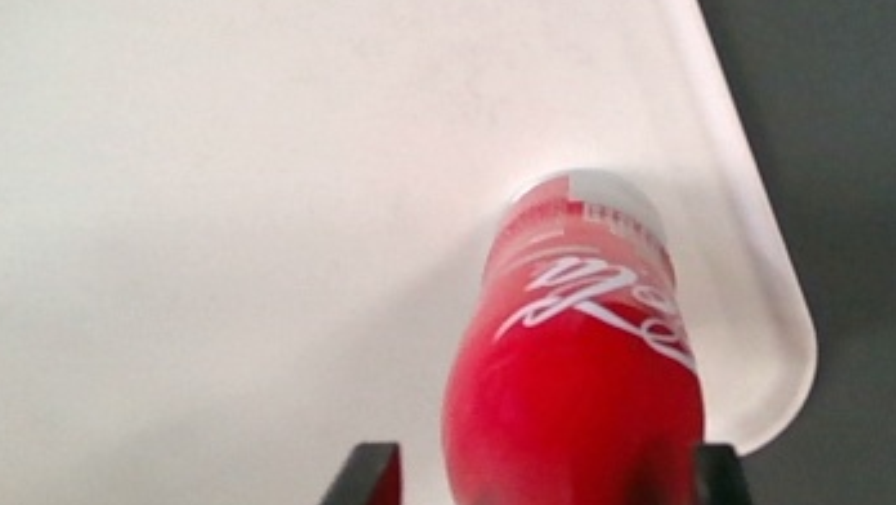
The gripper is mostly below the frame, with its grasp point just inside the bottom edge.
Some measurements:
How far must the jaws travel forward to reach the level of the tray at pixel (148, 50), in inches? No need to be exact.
Approx. 5 inches.
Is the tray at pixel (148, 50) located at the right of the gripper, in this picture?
No.
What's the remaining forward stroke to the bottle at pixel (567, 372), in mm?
Approx. 10 millimetres.
